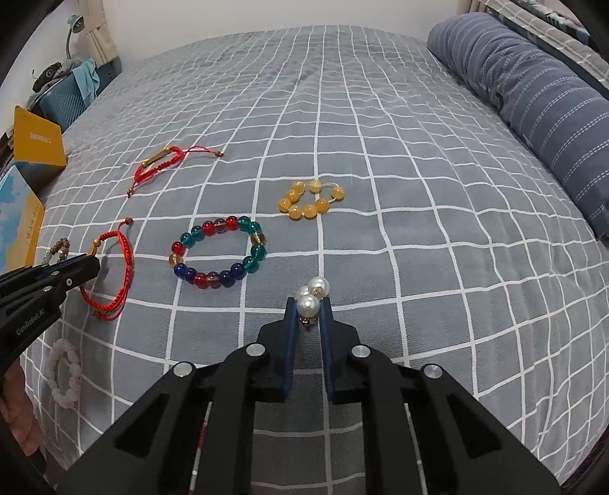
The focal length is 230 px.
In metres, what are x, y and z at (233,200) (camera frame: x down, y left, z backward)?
(-0.038, 0.062, -0.180)

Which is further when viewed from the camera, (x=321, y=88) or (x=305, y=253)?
(x=321, y=88)

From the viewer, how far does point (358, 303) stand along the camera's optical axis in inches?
5.37

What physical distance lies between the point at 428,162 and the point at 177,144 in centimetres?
30.2

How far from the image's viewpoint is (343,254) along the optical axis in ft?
0.505

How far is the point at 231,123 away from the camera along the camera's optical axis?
0.875 feet

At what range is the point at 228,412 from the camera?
45 mm

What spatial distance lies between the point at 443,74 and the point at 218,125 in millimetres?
688

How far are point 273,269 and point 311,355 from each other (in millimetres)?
59

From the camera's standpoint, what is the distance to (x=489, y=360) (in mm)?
110

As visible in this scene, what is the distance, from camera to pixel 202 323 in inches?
5.09

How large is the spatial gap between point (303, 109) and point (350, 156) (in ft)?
0.444

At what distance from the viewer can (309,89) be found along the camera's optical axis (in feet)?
1.126

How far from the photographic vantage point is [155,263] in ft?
0.484

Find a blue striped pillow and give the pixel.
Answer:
(533, 91)

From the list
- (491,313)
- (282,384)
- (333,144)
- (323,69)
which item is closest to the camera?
(282,384)

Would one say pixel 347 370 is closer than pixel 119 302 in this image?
Yes

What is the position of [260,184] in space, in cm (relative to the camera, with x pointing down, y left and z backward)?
(-5.3, 4.2, -18.9)
